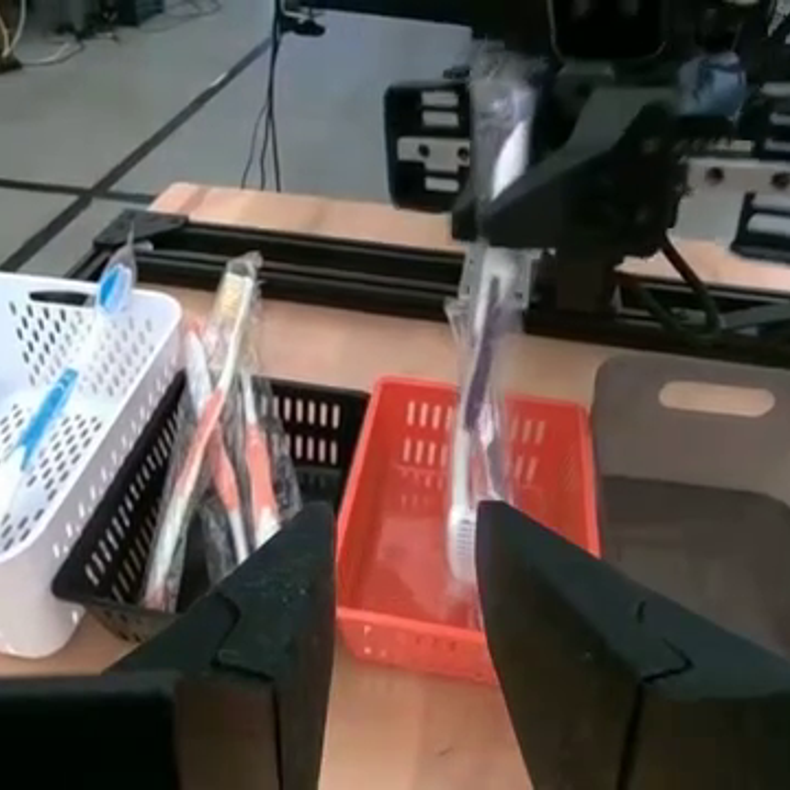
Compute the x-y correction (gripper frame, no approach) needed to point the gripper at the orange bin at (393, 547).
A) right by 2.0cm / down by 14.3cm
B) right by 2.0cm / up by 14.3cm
A) right by 2.0cm / down by 14.3cm
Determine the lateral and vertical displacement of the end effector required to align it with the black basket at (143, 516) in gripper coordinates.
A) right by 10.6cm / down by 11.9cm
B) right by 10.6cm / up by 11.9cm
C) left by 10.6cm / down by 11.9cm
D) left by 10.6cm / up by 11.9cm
C) left by 10.6cm / down by 11.9cm
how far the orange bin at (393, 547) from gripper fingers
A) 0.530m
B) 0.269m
B) 0.269m
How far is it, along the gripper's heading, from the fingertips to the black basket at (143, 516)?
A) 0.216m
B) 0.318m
A) 0.216m
